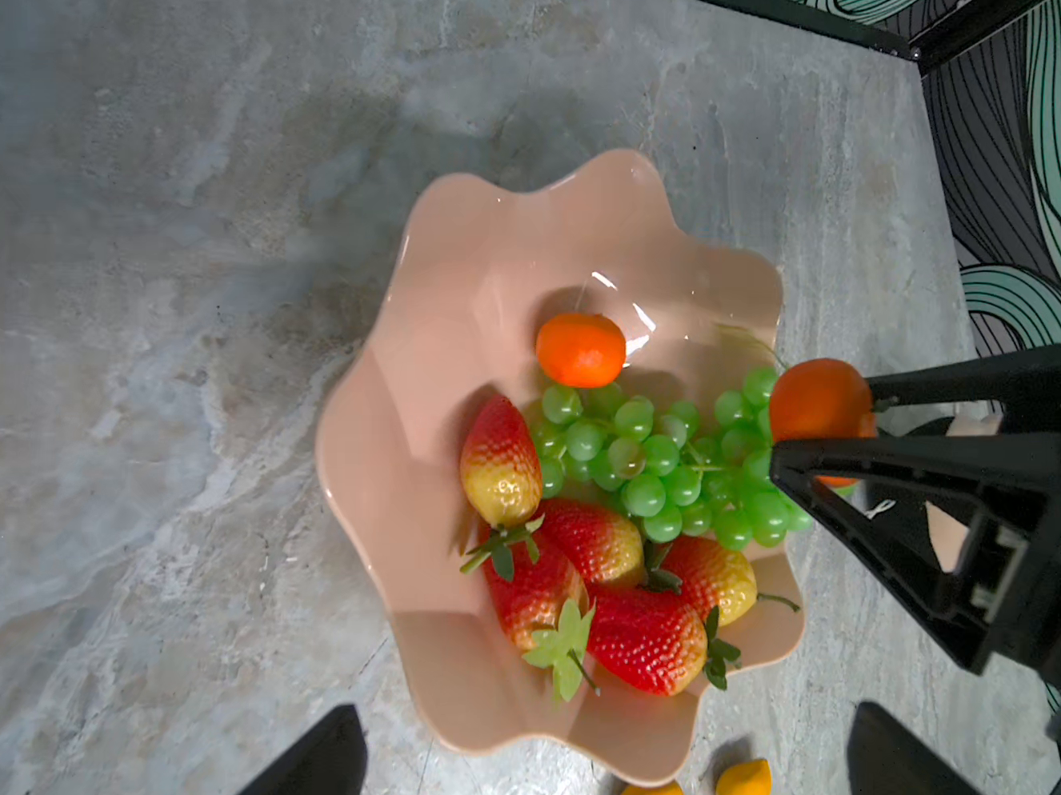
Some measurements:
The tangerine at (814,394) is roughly 33 mm across.
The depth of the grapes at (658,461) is 251 mm.
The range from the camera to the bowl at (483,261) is 234 mm.
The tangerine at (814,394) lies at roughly 184 mm from the camera.
